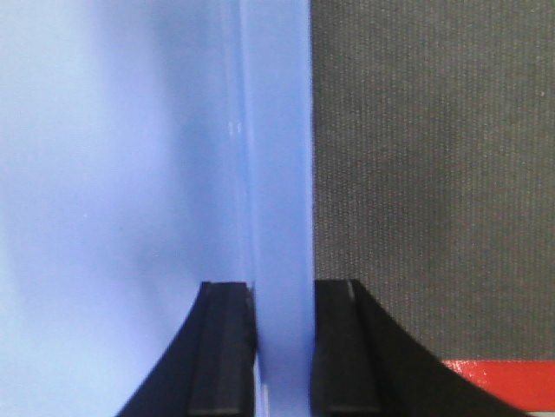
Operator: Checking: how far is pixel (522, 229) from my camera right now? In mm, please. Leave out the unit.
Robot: 204
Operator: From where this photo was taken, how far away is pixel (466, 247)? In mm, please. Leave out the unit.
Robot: 207
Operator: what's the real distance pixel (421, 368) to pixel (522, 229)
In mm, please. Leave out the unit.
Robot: 159
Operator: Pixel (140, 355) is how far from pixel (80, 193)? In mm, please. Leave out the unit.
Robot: 64
